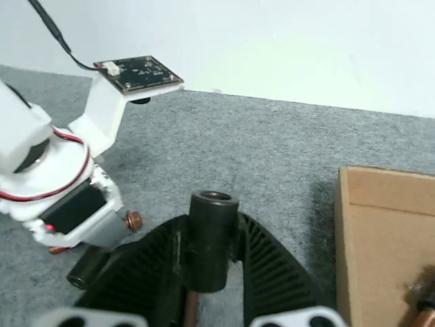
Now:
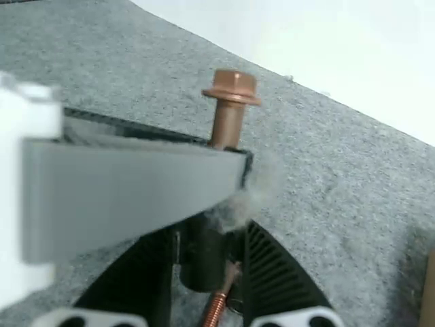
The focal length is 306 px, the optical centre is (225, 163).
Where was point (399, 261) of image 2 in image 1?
[310, 218]
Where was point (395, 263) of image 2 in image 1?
[306, 221]
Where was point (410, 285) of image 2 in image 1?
[322, 236]
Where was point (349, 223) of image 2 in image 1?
[259, 202]
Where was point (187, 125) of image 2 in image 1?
hidden
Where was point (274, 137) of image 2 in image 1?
[175, 149]
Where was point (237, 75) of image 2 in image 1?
moved
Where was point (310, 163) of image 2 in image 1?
[214, 160]
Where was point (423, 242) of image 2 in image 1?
[327, 192]
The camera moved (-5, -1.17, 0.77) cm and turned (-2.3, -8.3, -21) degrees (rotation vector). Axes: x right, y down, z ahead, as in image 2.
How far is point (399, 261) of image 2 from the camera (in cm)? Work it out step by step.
Same point in image 1: (310, 218)
Lens distortion: small
Without the rotation = (310, 218) rotated by (2.3, 8.3, 21) degrees = (333, 244)
Parallax in x = 333 - 399 = -66 px
Pixels from centre = 333 - 225 = 108 px
Depth = (focal length * move right - pixels from centre * move ahead) / parallax = (306 * (-5) - 108 * 0.77) / (-66) = (-1530 - 83.16) / (-66) = -1613.16 / (-66) = 24.4 cm
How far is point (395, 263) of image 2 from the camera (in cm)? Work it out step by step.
Same point in image 1: (306, 221)
Lens distortion: small
Without the rotation = (306, 221) rotated by (2.3, 8.3, 21) degrees = (328, 245)
Parallax in x = 328 - 395 = -67 px
Pixels from centre = 328 - 225 = 103 px
Depth = (focal length * move right - pixels from centre * move ahead) / parallax = (306 * (-5) - 103 * 0.77) / (-67) = (-1530 - 79.31) / (-67) = -1609.31 / (-67) = 24.0 cm
